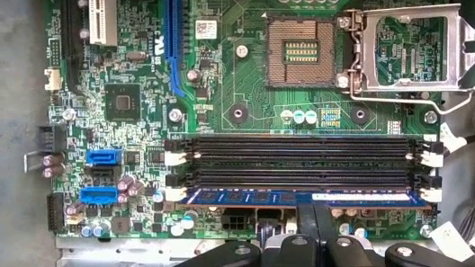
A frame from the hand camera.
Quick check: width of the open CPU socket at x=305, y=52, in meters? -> around 0.040 meters
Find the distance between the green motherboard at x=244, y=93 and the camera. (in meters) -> around 0.219 meters
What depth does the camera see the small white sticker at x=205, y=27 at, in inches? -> around 8.5 inches
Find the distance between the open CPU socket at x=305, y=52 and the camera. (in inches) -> around 8.5 inches
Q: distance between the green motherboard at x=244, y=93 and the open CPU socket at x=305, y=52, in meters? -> around 0.045 meters
